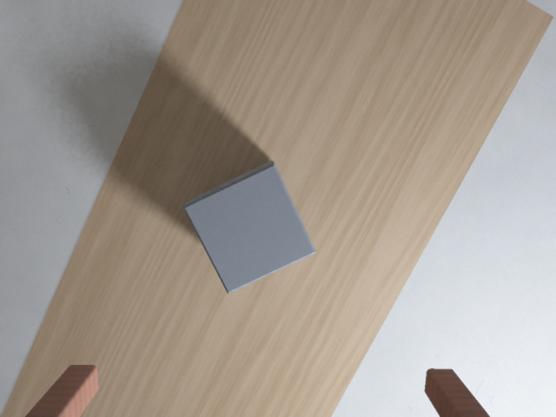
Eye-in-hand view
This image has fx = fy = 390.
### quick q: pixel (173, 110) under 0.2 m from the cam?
No

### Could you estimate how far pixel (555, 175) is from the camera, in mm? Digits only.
300

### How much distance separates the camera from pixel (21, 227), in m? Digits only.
0.290

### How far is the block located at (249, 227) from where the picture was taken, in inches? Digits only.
9.2

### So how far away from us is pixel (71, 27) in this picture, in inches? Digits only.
10.6

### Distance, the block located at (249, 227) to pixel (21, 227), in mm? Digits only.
183

